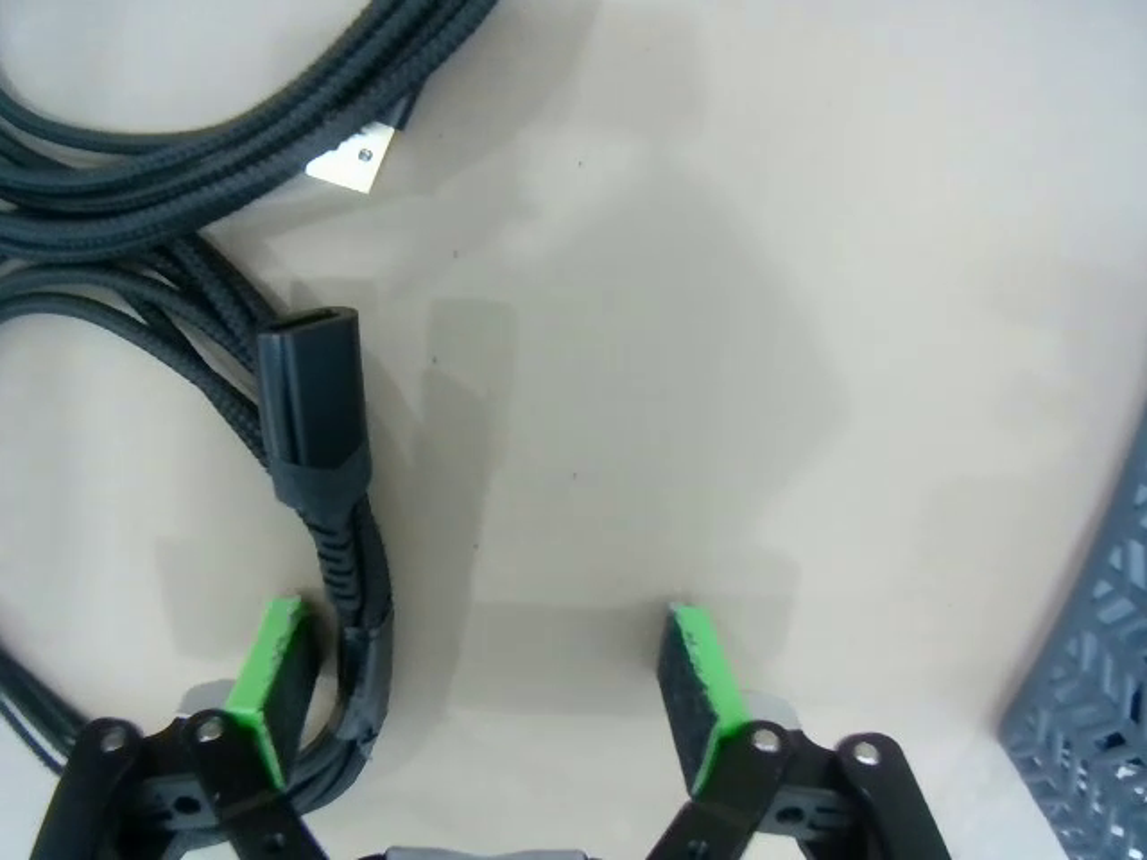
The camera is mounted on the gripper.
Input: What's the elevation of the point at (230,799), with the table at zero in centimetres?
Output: 6.4
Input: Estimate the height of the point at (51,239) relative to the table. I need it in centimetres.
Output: 1.7
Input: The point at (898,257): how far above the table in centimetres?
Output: 0.0
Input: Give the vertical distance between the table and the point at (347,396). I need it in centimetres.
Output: 2.1
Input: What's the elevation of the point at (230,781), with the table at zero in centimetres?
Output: 6.0
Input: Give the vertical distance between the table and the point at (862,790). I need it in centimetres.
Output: 7.0
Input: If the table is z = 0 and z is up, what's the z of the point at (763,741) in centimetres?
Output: 5.6
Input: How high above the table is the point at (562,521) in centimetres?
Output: 0.0
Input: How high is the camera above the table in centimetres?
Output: 12.0
